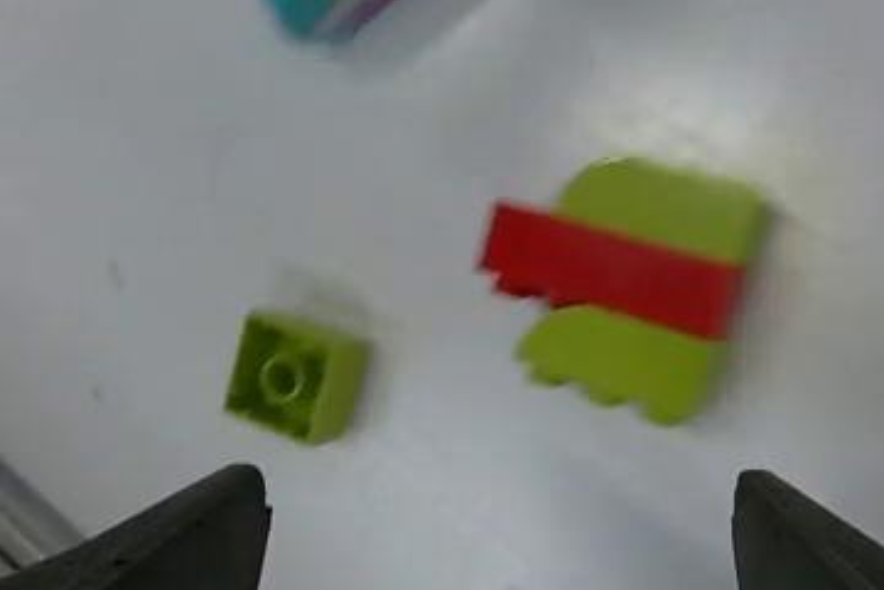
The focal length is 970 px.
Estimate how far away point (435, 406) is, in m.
0.29
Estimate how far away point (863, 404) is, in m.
0.25
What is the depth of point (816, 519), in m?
0.12
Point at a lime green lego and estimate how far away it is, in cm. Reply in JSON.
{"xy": [295, 384], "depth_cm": 28.4}
